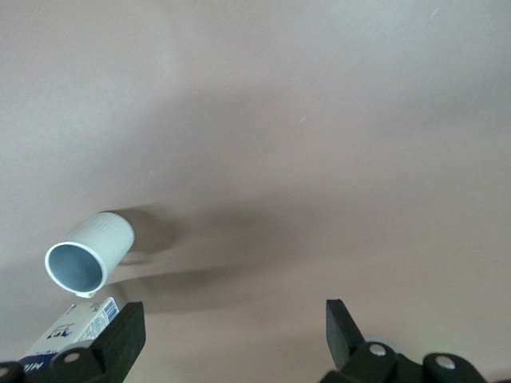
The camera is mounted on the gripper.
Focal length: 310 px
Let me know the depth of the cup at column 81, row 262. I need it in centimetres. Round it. 44 cm
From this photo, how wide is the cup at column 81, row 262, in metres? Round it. 0.08 m
